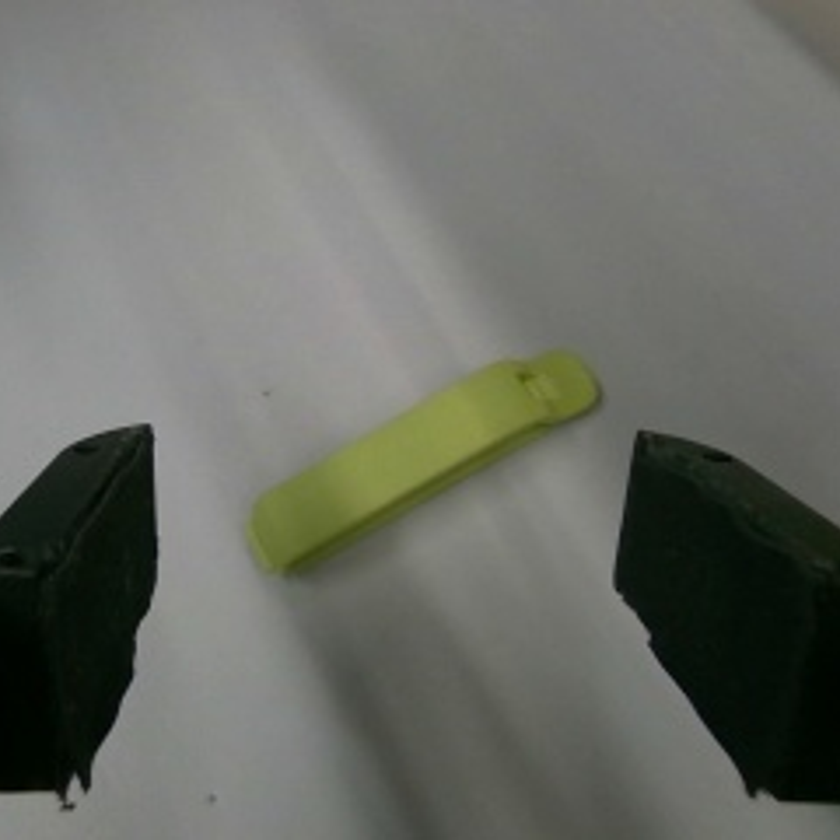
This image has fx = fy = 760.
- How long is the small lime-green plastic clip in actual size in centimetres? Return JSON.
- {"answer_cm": 6.8}
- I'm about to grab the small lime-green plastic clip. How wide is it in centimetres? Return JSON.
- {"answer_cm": 1.4}
